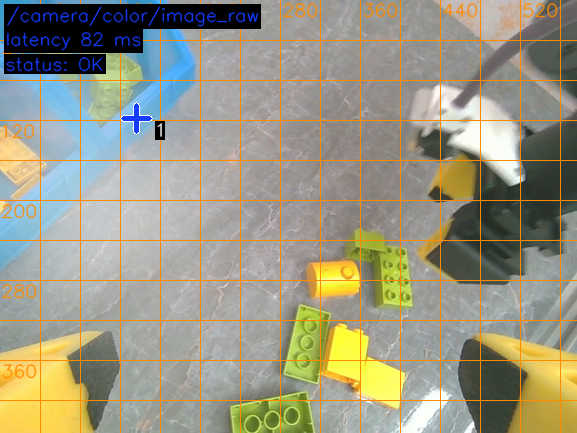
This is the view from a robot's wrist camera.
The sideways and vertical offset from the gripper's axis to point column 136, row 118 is 0.154 metres to the left and 0.007 metres up.
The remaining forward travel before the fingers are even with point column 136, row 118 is 0.290 metres.
